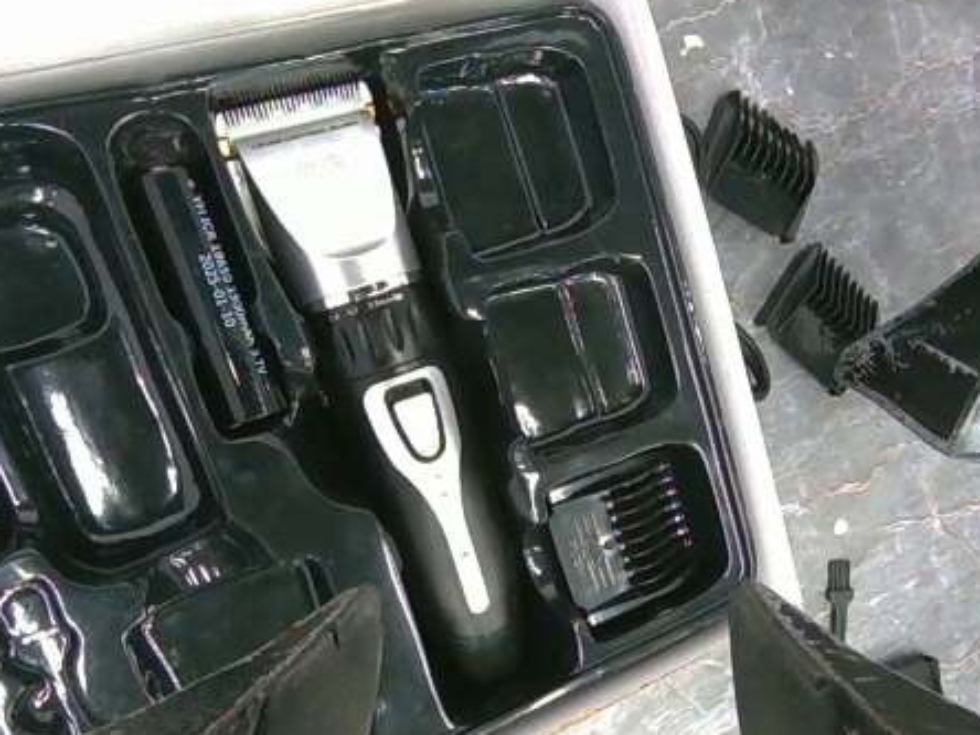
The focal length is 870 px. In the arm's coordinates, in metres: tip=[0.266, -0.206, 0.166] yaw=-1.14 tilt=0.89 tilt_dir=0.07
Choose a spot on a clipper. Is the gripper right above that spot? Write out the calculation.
Clipper: at (303, 153)
Going straight down, the gripper lands at: (409, 543)
Offset right in the image ≈ -0.027 m
Offset up in the image ≈ 0.107 m
Image right, in the arm's axes = (cos(yaw), sin(yaw)) = (cos(-1.14), sin(-1.14)) = (0.418, -0.909)
Image up, in the arm's axes = (-sin(yaw), cos(yaw)) = (0.909, 0.418)
Move = offset right * image right + offset up * image up = -0.027 * (0.418, -0.909) + 0.107 * (0.909, 0.418) = (0.086, 0.069) m
Goal = tip + move = (0.266, -0.206) + (0.086, 0.069) = (0.352, -0.137) m
Distance to move = sqrt(0.086^2 + 0.069^2) = 0.110 m
Lined up (within 0.02 m)? 0.110 >= 0.02, so no
